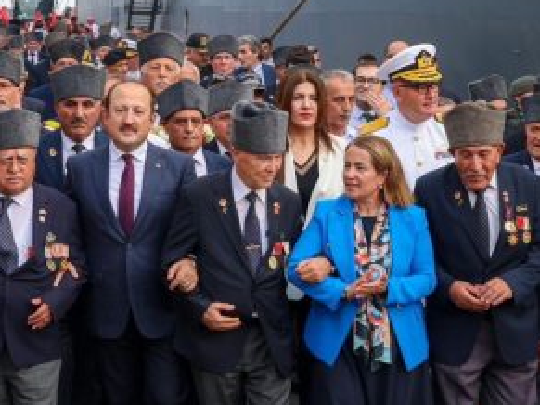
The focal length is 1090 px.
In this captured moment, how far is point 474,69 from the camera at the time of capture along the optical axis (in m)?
12.1

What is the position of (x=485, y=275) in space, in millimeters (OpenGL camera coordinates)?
(921, -314, -4878)

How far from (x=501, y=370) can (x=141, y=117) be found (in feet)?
6.39

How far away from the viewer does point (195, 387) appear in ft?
16.0

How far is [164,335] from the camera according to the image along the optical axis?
193 inches

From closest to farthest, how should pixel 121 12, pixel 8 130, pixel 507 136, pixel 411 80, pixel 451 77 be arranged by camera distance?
1. pixel 8 130
2. pixel 411 80
3. pixel 507 136
4. pixel 451 77
5. pixel 121 12

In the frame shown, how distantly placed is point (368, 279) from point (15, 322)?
1.47m

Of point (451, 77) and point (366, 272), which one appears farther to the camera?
point (451, 77)

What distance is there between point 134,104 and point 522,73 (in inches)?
280

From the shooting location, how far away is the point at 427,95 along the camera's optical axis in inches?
241

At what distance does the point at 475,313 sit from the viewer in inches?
192

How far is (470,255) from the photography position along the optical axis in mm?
4863

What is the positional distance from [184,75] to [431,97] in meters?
2.01

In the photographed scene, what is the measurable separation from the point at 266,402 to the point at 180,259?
2.29 feet

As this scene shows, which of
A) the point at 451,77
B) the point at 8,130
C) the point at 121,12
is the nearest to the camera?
the point at 8,130

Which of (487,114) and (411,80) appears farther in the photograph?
(411,80)

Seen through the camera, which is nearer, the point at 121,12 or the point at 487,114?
the point at 487,114

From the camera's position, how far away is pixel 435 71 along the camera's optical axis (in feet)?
19.9

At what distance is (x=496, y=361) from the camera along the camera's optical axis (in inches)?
197

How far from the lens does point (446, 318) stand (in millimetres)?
4914

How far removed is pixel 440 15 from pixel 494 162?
27.5 feet

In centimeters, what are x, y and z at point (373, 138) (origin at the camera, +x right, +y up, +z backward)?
(43, 27, -460)

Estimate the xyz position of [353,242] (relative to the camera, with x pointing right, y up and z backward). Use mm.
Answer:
(339, -163, -4579)
